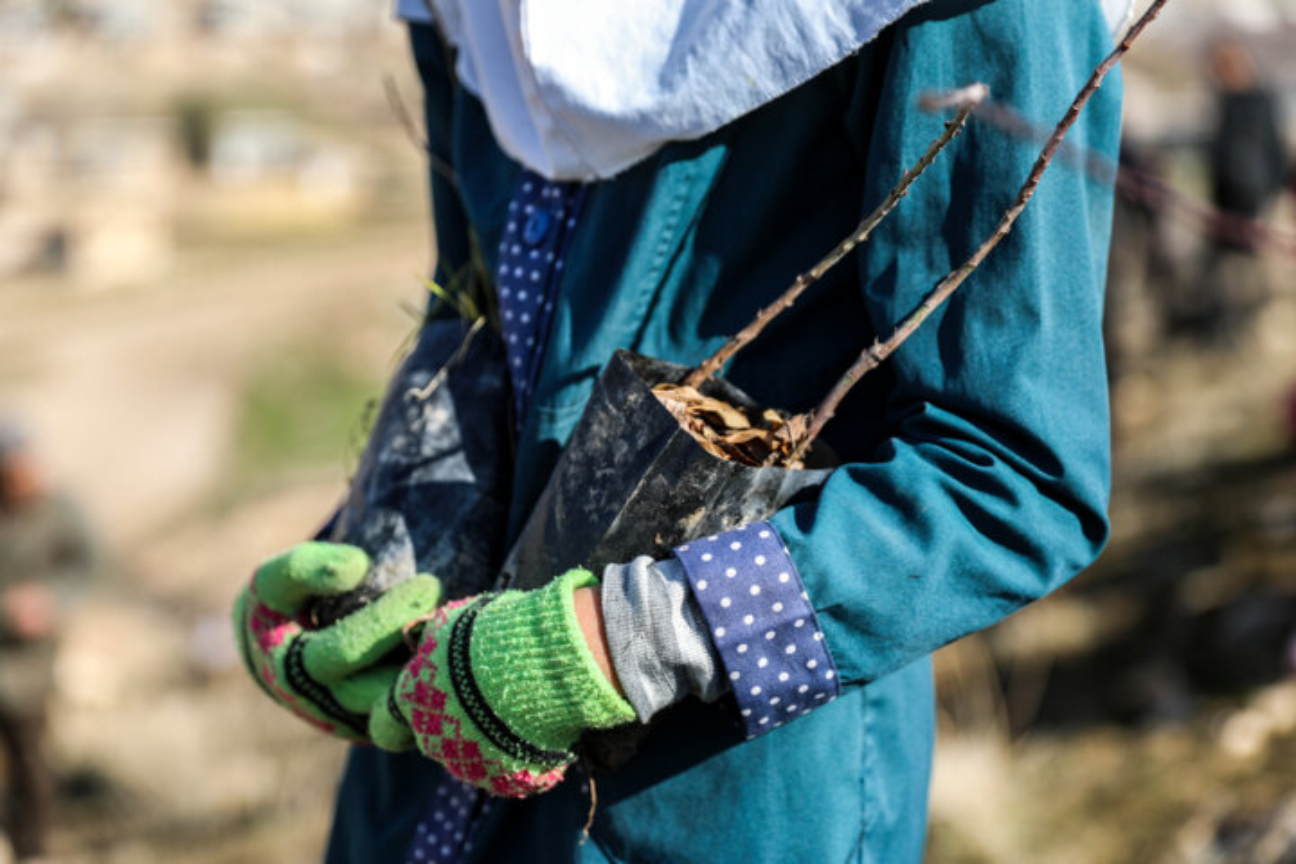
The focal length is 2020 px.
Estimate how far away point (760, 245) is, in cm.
113.8
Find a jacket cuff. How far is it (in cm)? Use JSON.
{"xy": [760, 625], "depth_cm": 104.2}
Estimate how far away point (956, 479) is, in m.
1.05
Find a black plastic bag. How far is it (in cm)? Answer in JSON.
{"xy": [643, 495], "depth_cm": 106.5}
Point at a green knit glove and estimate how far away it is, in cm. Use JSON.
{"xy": [501, 690], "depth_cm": 105.7}
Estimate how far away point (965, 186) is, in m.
1.05
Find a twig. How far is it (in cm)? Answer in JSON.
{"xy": [850, 243], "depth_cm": 105.3}
